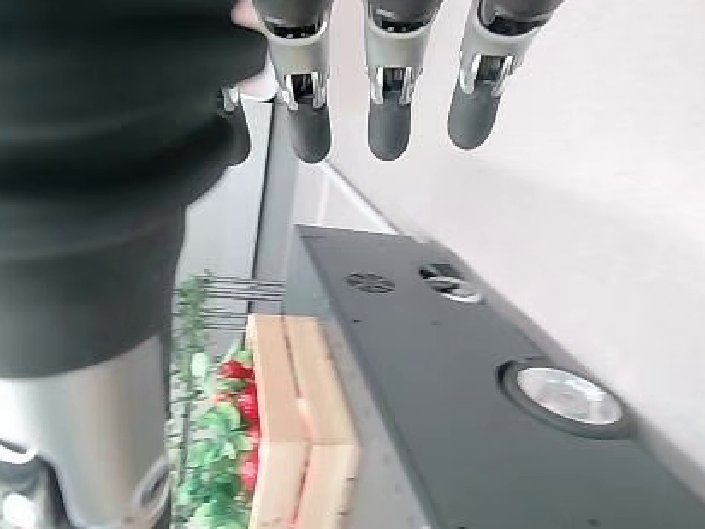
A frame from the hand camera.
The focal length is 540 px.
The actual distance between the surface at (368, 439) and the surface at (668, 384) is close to 42 centimetres.
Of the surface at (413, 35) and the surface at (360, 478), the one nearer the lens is the surface at (413, 35).
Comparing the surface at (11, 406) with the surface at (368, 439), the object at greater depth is the surface at (368, 439).
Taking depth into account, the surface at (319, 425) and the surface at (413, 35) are 78 centimetres apart.
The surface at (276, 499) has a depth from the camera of 83 centimetres.
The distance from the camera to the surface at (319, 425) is 86 centimetres.
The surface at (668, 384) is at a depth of 78 centimetres.
